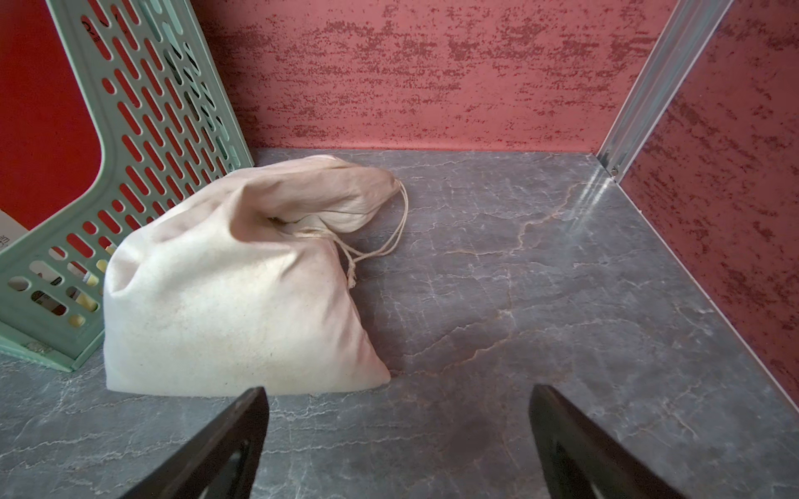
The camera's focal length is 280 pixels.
1. How much more must the gripper move forward for its fingers to be level with the cream cloth drawstring sack near (229, 307)?
[A] 4.4 cm [B] 2.0 cm
[A]
2. Operator question: is the cream cloth drawstring sack near (229, 307) on the right of the gripper?
[A] No [B] Yes
[A]
